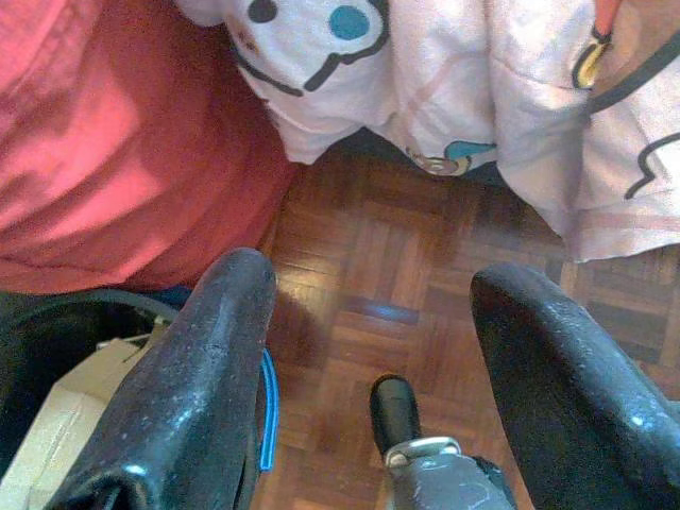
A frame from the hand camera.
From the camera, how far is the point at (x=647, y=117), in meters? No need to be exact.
0.24 m
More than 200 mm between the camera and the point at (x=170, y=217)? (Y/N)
Y
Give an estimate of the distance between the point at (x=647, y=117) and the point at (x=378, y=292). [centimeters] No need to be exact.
45 cm
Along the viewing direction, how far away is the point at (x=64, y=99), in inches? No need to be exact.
10 in
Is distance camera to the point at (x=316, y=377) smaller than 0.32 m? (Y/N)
N
